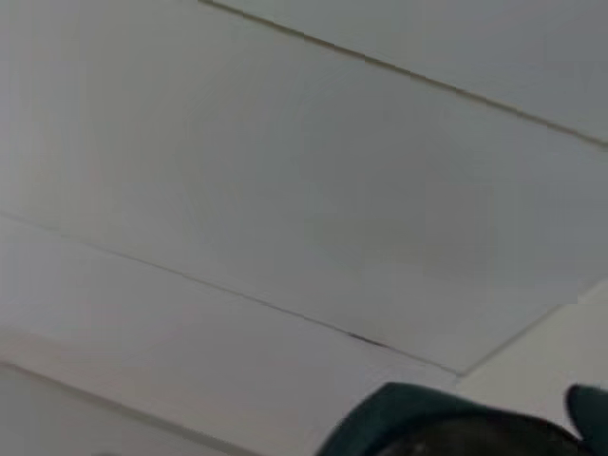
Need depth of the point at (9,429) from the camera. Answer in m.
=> 1.142
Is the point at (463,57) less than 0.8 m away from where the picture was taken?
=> yes
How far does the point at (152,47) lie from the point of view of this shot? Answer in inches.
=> 15.7
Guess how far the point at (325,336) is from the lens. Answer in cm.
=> 66.6
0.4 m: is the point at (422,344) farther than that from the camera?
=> yes
